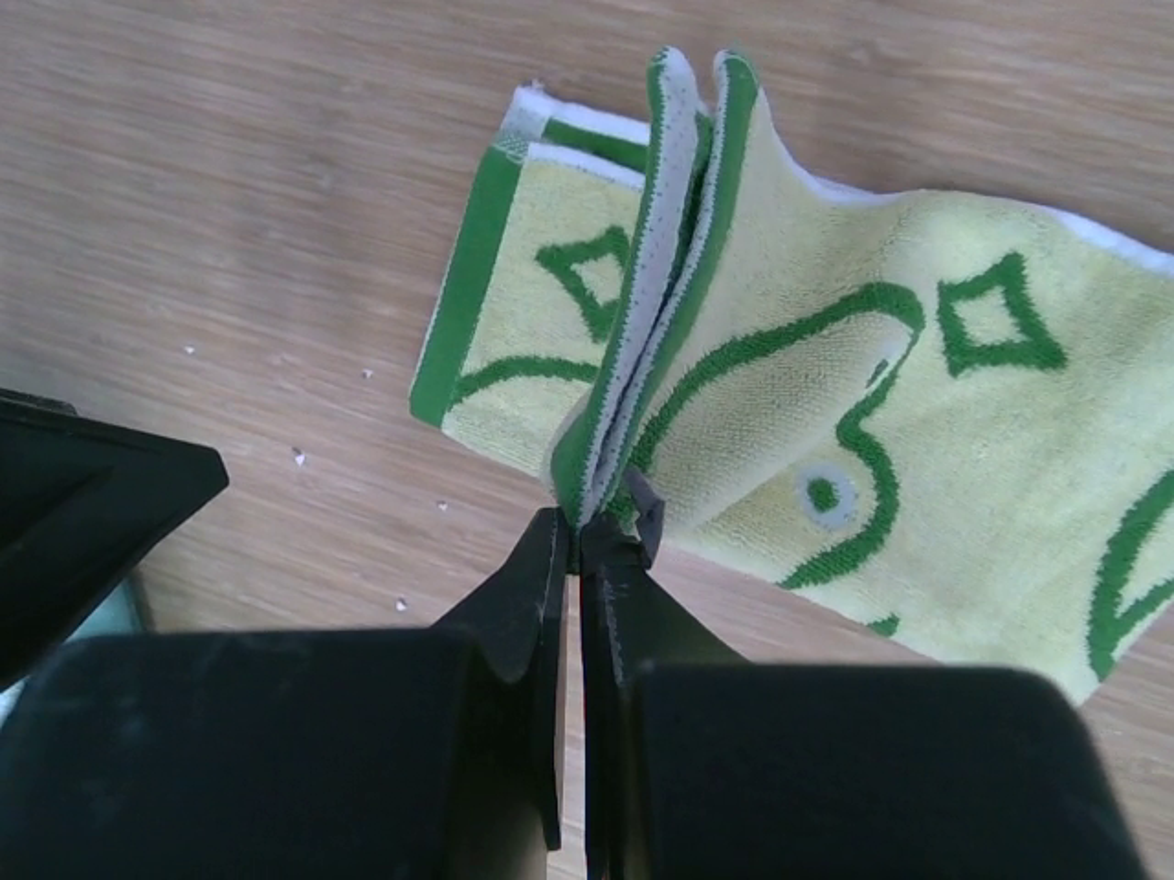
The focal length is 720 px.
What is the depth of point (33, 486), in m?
0.157
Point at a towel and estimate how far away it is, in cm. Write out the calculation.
Pixel: (894, 404)
Opposite edges: (752, 572), (898, 194)
Span in pixels = sqrt((898 - 752)^2 + (572 - 194)^2) = 405 px
Actual span ≈ 13.2 cm
Depth = focal length * actual span / span in pixels = 720 * 13.2 / 405 = 23.5 cm
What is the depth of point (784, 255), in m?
0.221
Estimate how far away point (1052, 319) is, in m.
0.213
